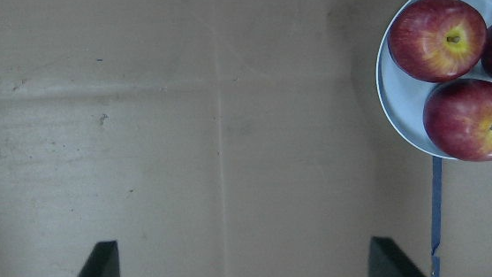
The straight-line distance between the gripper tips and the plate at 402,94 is thirty-three centimetres.
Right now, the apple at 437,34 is twenty-nine centimetres from the gripper tips.
